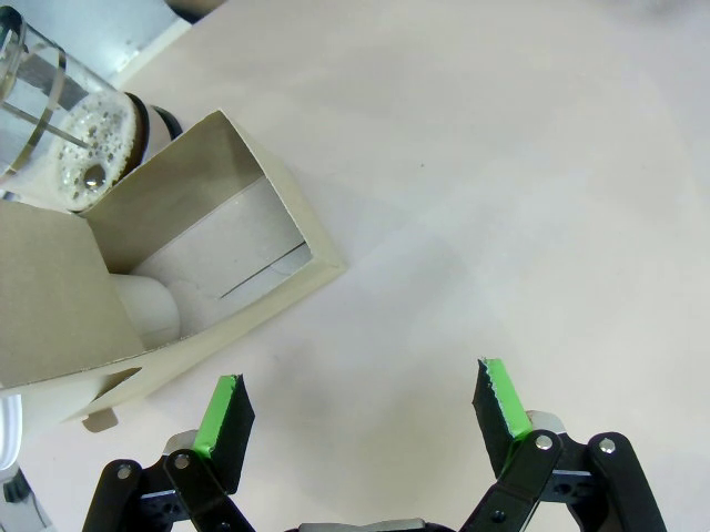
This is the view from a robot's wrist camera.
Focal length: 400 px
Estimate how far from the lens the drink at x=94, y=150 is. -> 173 millimetres
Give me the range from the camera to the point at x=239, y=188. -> 253 millimetres
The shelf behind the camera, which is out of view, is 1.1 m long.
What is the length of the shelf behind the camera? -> The shelf is 1.1 m long.
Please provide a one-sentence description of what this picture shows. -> A two-fingered gripper with green-tipped jaws faces a pale surface on which an open cardboard box stands beside a clear vessel with frothy contents.
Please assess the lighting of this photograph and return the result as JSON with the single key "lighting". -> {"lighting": "bright"}
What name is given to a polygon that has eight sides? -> An octagon.
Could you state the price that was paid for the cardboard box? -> The photograph cannot show that.
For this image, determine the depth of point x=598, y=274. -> 225 millimetres
